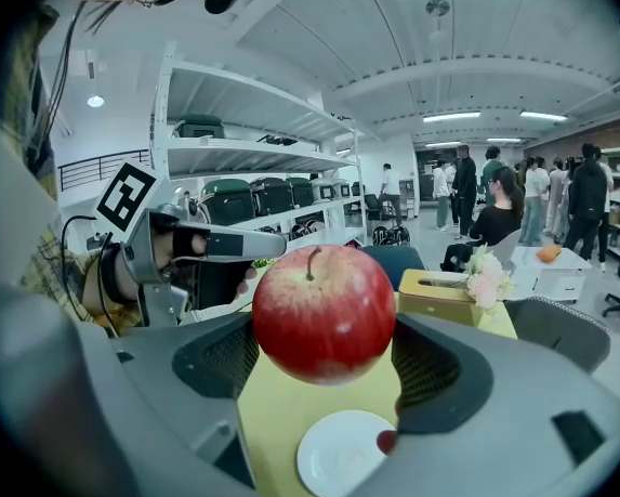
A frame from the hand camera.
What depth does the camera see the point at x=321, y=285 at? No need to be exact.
7 cm.
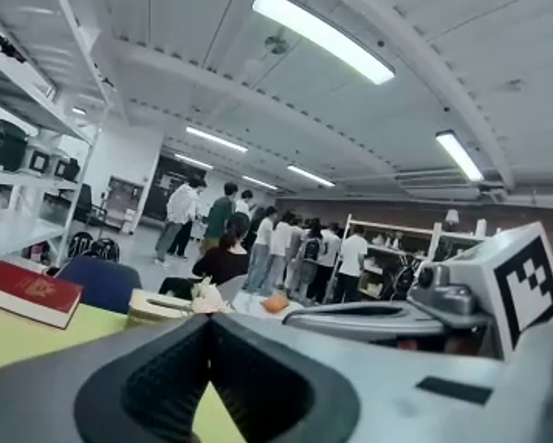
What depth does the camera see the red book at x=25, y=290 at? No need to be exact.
35 cm.
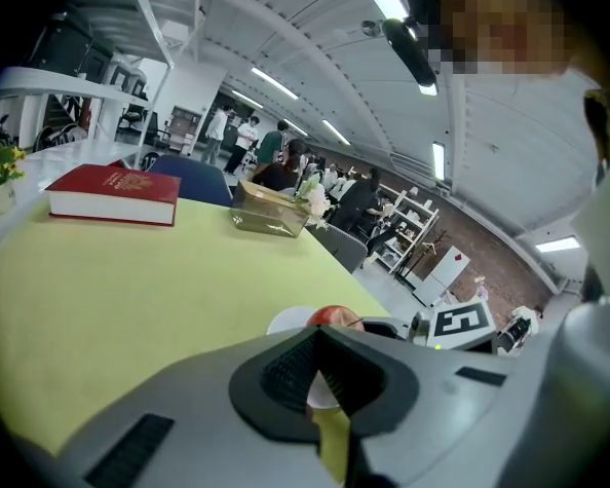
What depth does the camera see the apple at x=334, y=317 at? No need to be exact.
18 cm.
